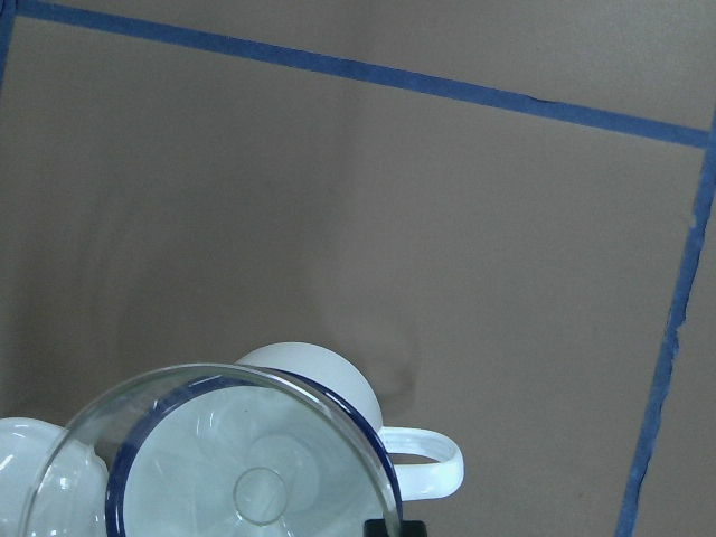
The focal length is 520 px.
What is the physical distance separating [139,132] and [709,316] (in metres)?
0.33

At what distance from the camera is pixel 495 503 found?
0.939 ft

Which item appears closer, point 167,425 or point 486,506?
point 167,425

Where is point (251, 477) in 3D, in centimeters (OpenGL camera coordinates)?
(-4.1, -7.8, -19.7)

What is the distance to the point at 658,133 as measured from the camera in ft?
0.90

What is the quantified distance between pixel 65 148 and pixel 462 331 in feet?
0.79

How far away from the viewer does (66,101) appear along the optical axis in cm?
28.6

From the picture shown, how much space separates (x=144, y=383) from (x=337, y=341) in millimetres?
111

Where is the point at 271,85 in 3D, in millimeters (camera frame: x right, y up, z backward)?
(-47, 100, -281)

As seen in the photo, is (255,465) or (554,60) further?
(554,60)

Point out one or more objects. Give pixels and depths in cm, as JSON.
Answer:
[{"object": "funnel", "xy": [256, 492], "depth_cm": 19.7}]

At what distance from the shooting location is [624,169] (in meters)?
0.28

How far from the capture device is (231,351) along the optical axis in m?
0.29

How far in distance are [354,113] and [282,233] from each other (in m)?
0.08

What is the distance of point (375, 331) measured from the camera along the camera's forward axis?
285 millimetres

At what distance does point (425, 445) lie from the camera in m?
0.25

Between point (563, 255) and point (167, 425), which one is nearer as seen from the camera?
point (167, 425)

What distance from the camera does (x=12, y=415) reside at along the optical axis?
29.4cm
